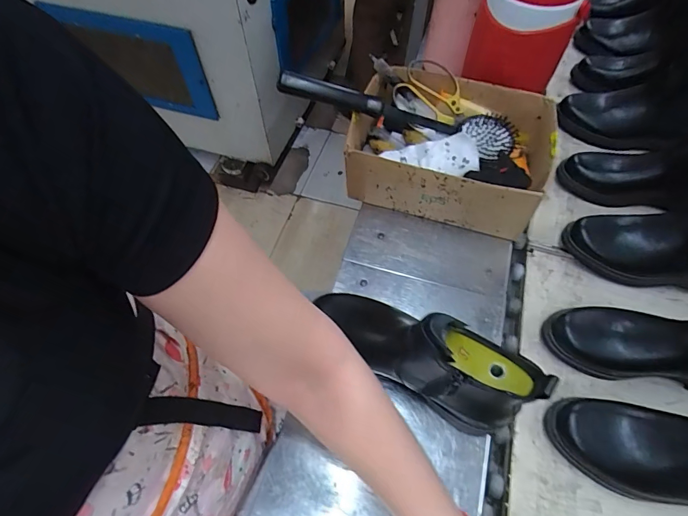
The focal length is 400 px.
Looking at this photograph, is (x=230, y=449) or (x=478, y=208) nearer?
(x=230, y=449)

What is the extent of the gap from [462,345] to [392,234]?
253mm

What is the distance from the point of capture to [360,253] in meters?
0.575

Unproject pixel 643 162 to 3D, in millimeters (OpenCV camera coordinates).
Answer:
(446, -142, 591)

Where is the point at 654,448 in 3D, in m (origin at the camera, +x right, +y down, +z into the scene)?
(0.328, 0.201, 0.419)

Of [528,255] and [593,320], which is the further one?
[528,255]

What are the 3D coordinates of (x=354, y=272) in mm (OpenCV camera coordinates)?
(14, 21, 560)

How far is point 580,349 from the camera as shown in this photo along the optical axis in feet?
1.623

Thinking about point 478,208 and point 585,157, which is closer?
point 478,208

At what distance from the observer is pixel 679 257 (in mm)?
531

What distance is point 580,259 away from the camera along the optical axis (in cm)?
58.9

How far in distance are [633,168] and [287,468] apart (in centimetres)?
65.7

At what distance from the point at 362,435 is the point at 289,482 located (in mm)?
249

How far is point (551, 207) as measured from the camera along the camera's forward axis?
636 millimetres

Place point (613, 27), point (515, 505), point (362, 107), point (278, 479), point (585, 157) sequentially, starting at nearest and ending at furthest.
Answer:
point (515, 505) < point (278, 479) < point (362, 107) < point (585, 157) < point (613, 27)

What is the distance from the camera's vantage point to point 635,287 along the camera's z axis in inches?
22.33

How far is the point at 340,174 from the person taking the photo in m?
1.581

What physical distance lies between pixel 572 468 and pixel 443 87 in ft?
1.757

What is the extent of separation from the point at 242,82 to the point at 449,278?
1021 millimetres

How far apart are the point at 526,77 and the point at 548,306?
43.0 centimetres

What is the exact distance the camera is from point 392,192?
22.47 inches

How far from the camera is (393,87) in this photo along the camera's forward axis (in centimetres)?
61.8

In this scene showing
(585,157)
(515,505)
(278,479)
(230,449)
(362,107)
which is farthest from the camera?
(585,157)
